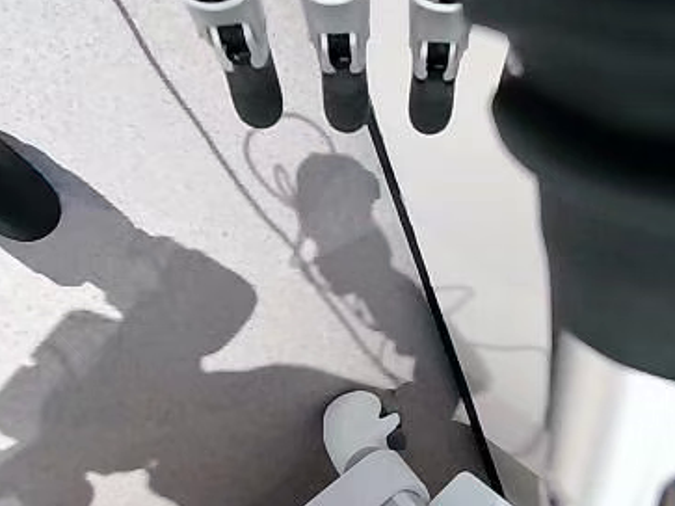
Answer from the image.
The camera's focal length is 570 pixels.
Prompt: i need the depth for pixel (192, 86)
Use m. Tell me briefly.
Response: The camera sees pixel (192, 86) at a depth of 0.652 m.

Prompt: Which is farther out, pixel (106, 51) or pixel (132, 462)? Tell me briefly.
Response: In this photo, of pixel (106, 51) and pixel (132, 462), the more distant one is pixel (132, 462).

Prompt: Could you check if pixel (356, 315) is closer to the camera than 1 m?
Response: Yes

